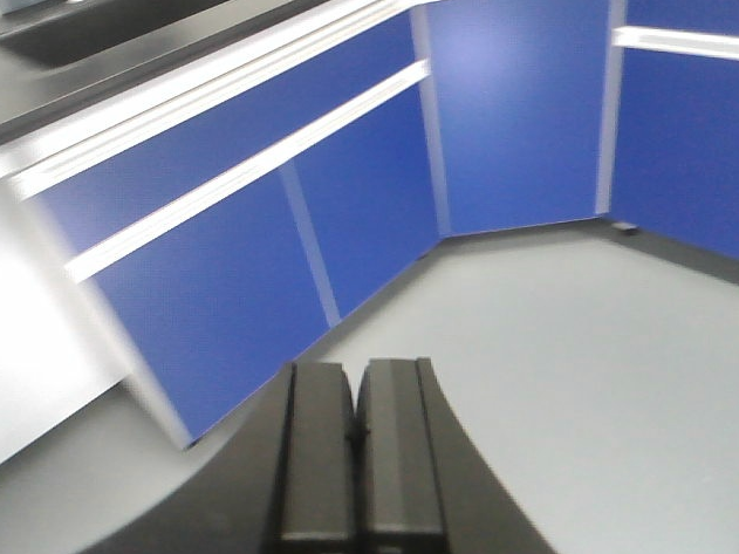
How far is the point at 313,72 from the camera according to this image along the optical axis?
99.6cm

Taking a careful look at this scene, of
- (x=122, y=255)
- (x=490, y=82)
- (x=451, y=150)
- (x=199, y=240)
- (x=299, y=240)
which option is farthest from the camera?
(x=451, y=150)

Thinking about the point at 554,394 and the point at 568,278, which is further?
the point at 568,278

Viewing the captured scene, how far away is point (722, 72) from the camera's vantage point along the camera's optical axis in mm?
1041

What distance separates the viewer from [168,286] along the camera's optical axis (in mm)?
948

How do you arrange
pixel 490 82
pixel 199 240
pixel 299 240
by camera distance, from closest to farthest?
1. pixel 199 240
2. pixel 299 240
3. pixel 490 82

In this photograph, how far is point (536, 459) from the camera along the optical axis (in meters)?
1.058

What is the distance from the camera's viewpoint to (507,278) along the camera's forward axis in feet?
4.632

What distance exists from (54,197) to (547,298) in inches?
40.32

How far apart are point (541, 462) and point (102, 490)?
0.849 metres

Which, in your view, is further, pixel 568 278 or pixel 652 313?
pixel 568 278

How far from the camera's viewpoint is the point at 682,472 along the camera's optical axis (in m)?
0.992

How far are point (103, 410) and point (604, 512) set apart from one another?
1.052m

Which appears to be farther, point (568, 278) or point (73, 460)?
point (568, 278)

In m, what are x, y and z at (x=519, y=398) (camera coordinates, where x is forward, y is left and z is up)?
(1.157, -0.295, -0.240)

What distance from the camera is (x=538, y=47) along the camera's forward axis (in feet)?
3.788

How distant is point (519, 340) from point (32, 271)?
3.295ft

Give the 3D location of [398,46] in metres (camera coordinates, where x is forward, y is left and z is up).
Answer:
(1.118, -0.058, 0.454)

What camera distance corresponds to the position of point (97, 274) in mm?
857

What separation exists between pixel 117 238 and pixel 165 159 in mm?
138

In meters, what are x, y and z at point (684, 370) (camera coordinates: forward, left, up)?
(1.134, -0.603, -0.179)

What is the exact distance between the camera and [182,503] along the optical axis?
0.247ft

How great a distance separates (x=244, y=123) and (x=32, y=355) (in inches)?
27.12
